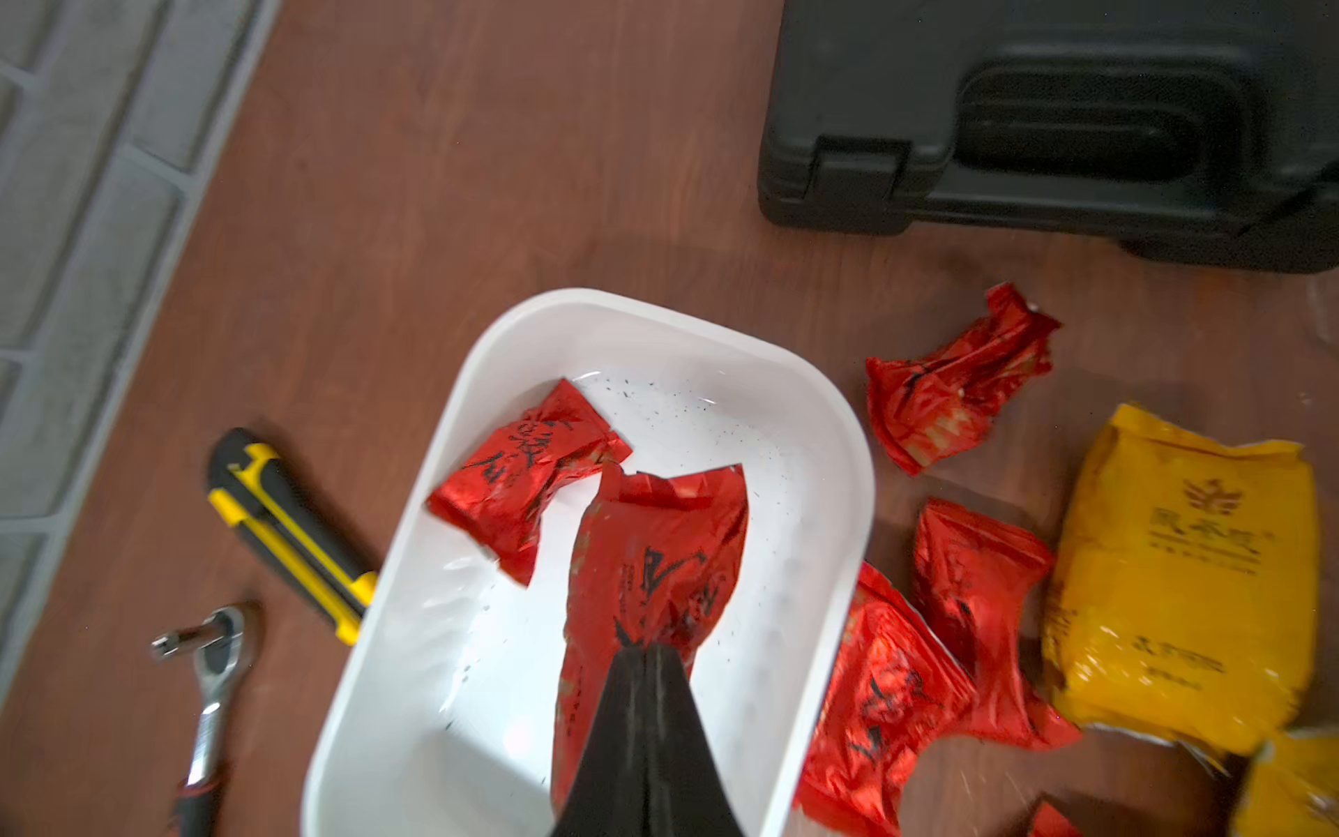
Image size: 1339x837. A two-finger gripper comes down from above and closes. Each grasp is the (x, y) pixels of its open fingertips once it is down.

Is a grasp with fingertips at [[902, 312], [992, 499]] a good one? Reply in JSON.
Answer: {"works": true}

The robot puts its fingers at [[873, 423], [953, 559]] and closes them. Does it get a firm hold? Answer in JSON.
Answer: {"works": false, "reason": "finger_hits_object"}

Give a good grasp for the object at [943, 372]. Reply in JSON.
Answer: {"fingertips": [[910, 337], [993, 465]]}

